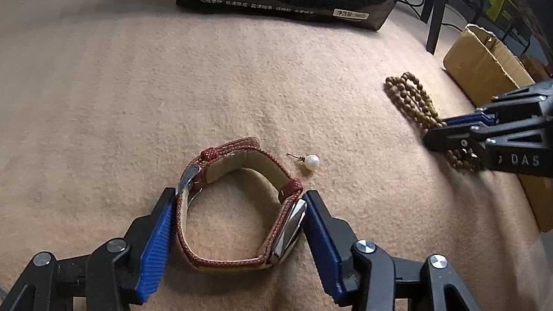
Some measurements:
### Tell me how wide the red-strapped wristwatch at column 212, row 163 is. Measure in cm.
5.4 cm.

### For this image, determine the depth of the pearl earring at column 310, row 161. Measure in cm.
13.9 cm.

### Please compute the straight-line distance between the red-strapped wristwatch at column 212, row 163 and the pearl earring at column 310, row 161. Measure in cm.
5.5 cm.

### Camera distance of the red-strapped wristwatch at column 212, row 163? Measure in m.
0.118 m.

